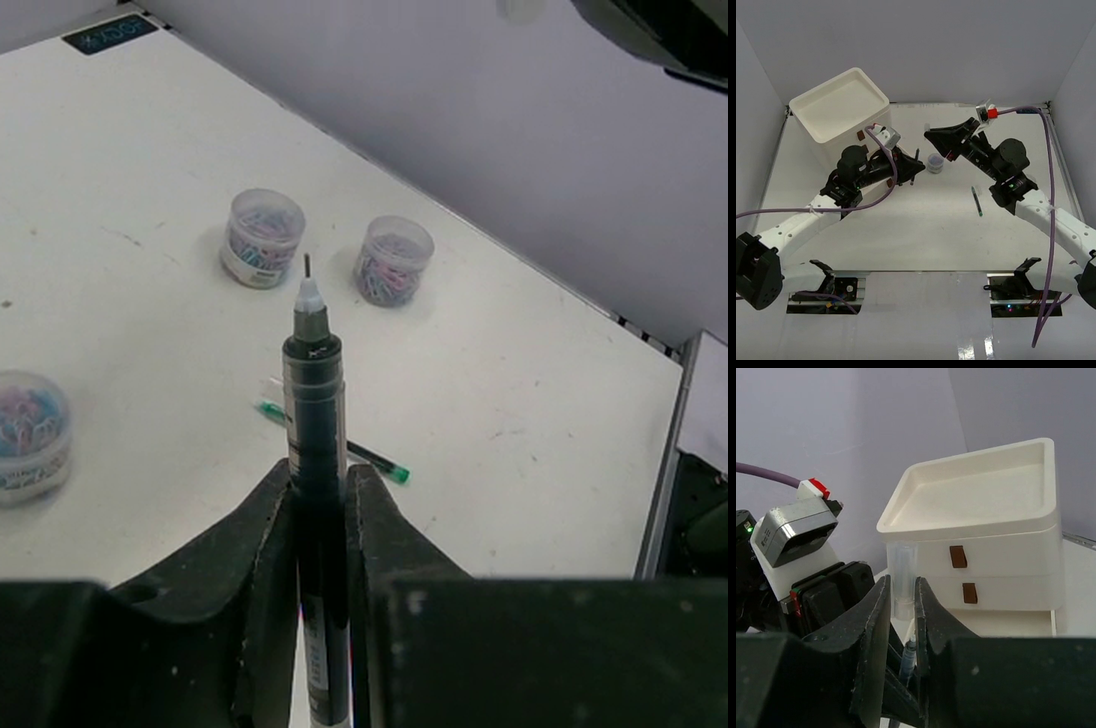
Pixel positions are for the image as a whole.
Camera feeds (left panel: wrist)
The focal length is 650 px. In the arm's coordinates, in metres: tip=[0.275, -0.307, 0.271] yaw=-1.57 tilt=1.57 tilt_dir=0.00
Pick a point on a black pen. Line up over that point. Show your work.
Black pen: at (314, 381)
Going straight down, the gripper lands at: (182, 726)
Error right in the image ≈ -0.017 m (measured in the arm's xy plane; from this camera angle, the point appears right of the landing spot)
Error up in the image ≈ -0.015 m (measured in the arm's xy plane; from this camera angle, the point appears above the landing spot)
Image right, in the arm's axes = (cos(yaw), sin(yaw)) = (cos(-1.57), sin(-1.57)) = (0.001, -1.000)
Image up, in the arm's axes = (-sin(yaw), cos(yaw)) = (1.000, 0.001)
Move = error right × image right + error up × image up = -0.017 × (0.001, -1.000) + (-0.015) × (1.000, 0.001) = (-0.015, 0.017) m
Goal = tip + move = (0.275, -0.307) + (-0.015, 0.017) = (0.260, -0.290) m
Distance to move = √((-0.015)² + 0.017²) = 0.023 m
Lined up before the move (within 0.02 m)? 0.023 ≥ 0.02, so no
